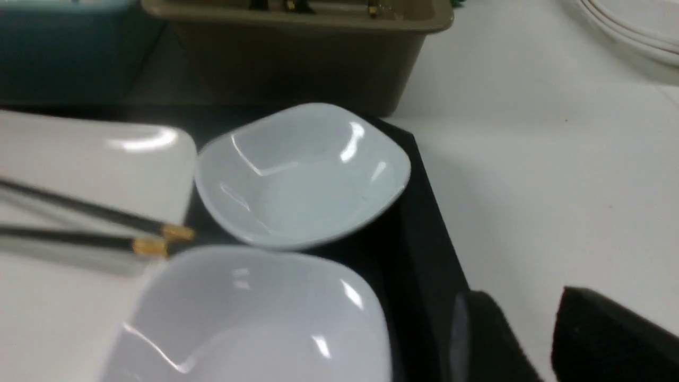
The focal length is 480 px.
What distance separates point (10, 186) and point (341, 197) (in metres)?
0.22

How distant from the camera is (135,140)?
36.5 cm

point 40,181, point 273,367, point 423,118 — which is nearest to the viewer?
point 273,367

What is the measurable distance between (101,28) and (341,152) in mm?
194

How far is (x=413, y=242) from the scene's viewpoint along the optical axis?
27.5 cm

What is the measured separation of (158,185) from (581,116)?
0.37m

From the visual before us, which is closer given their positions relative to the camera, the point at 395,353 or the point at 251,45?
the point at 395,353

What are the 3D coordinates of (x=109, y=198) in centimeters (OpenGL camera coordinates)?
(-16.0, 0.1, -32.3)

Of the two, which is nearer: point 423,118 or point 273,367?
point 273,367

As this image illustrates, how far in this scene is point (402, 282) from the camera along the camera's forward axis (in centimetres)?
27.5

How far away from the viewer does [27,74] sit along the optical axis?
1.213ft

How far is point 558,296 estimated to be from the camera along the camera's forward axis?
0.937 feet

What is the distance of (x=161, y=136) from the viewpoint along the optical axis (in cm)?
36.9

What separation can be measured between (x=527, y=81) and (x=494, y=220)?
0.22 meters

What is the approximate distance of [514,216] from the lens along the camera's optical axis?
1.105ft

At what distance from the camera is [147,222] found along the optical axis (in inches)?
11.78

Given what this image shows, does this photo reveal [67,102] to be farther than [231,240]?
Yes

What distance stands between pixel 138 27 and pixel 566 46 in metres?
0.46

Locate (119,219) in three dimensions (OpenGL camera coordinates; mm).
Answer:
(-143, -13, -301)

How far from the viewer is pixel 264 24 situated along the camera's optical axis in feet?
1.10

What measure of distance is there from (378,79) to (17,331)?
0.947ft

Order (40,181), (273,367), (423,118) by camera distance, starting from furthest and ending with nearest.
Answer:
(423,118) > (40,181) > (273,367)

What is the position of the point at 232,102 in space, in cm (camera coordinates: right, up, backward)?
(-9.9, 8.3, -40.8)
